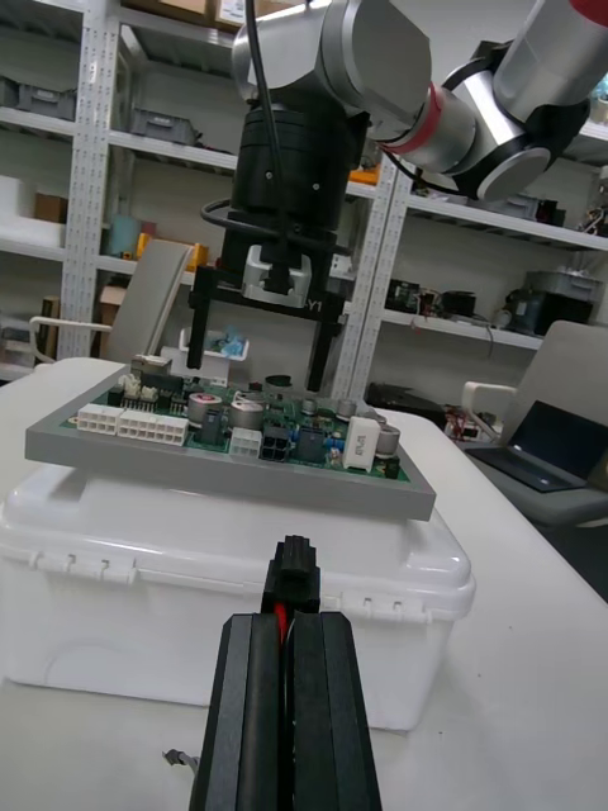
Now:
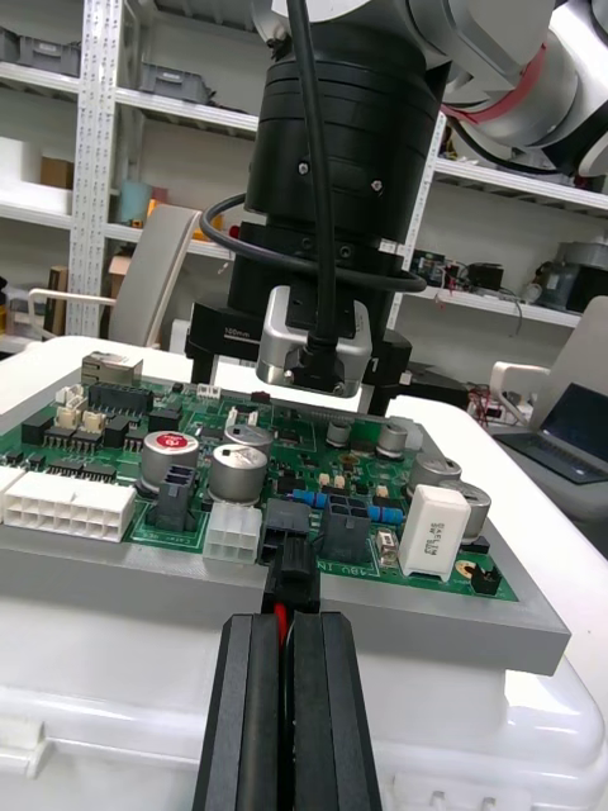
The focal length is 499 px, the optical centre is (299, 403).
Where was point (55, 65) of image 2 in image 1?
[52, 110]
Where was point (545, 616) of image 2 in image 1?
[423, 487]
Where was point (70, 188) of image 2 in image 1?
[63, 222]
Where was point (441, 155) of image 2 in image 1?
[413, 192]
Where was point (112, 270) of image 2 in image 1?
[103, 299]
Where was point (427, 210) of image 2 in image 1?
[402, 243]
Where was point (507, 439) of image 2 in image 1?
[478, 453]
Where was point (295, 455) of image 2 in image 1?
[281, 417]
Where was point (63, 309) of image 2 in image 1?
[55, 337]
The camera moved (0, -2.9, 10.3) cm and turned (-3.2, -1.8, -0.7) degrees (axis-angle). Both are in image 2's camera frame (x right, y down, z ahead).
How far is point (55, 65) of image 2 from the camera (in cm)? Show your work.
In image 1: (52, 110)
Lens distortion: too large to triangulate
Depth ≈ 212.5 cm
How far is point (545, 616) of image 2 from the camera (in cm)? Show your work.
In image 1: (423, 487)
Lens distortion: small
Corrected for the turn = (423, 487) rotated by (3.2, 1.8, 0.7) degrees = (438, 461)
Shift in y = 461 − 616 = -155 px
Pixels from centre = 461 − 403 = 58 px
Depth = (focal length × move down − pixels from centre × move ahead) ÷ shift = (499 × (-2.9) − 58 × 10.3) ÷ (-155) = (-1447.1 − 597.4) ÷ (-155) = -2044.5 ÷ (-155) = 13.2 cm
